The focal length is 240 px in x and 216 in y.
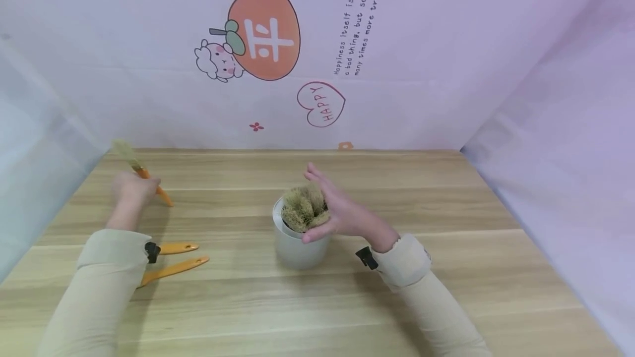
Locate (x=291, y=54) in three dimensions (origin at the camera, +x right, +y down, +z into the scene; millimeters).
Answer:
(-36, -256, 439)

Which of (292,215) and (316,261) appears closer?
(292,215)

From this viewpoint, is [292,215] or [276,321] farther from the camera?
[276,321]

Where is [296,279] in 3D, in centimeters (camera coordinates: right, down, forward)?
(-2.6, 20.1, 42.1)

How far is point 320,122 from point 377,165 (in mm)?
200

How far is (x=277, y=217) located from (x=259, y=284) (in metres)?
0.158

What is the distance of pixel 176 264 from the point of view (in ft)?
1.388

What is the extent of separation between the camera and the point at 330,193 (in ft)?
1.129

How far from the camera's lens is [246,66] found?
1.497ft

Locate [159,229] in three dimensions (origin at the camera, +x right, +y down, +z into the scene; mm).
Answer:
(-302, 115, 471)

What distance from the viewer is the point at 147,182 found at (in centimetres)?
40.5

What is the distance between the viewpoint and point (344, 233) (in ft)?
1.072

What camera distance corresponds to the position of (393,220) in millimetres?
536

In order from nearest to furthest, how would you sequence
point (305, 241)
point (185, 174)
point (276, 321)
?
1. point (305, 241)
2. point (276, 321)
3. point (185, 174)

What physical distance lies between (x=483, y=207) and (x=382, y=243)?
0.396 metres

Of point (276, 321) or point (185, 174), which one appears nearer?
point (276, 321)

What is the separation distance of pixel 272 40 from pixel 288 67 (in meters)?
0.059

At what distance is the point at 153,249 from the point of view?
1.209 ft

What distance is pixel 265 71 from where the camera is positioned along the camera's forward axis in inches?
18.35

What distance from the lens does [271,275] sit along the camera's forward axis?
1.389ft

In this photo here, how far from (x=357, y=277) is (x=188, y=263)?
0.308 metres

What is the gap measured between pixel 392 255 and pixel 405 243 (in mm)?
27

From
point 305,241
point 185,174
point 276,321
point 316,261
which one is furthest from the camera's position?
point 185,174
